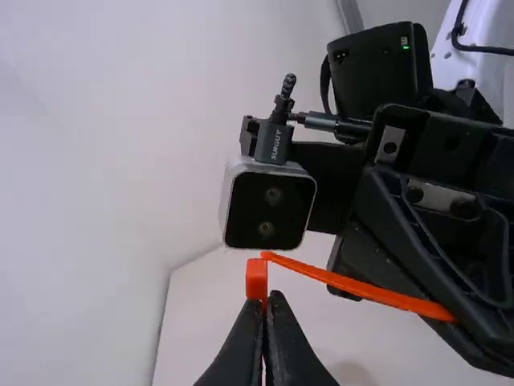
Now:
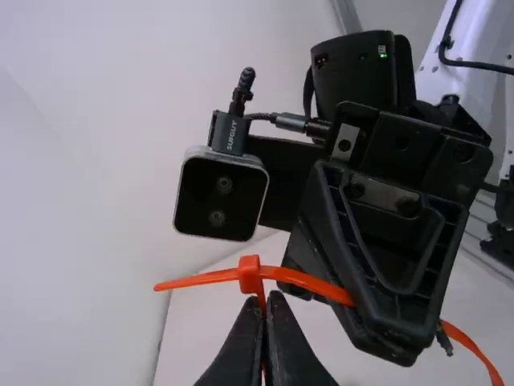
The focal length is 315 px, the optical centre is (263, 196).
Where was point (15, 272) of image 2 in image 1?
[19, 259]
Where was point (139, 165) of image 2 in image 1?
[138, 154]
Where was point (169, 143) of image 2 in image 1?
[168, 133]
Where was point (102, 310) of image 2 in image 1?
[104, 297]
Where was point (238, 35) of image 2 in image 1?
[239, 25]
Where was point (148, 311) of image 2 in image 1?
[148, 299]
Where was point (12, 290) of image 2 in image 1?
[17, 277]
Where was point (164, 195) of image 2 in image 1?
[163, 184]
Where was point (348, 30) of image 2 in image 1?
[348, 22]
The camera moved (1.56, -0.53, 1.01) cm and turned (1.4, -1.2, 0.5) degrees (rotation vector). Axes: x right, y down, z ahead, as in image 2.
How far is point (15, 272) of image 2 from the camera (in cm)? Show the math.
Same point in image 1: (19, 259)
Lens distortion: small
With the camera's turn undone = (19, 259) rotated by (-1.4, 1.2, -0.5) degrees = (29, 268)
Parallax in x = 29 - 15 = 14 px
Pixels from centre = 29 - 263 = -234 px
Depth = (focal length × move right - pixels from centre × move ahead) / parallax = (315 × 1.56 - (-234) × 1.01) / 14 = (491.4 - (-236.34)) / 14 = 727.74 / 14 = 52.0 cm
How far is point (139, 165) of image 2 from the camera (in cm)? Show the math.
Same point in image 1: (138, 154)
Lens distortion: small
With the camera's turn undone = (138, 154) rotated by (-1.4, 1.2, -0.5) degrees = (146, 163)
Parallax in x = 146 - 139 = 7 px, too small to triangulate
Depth ≈ 87.3 cm
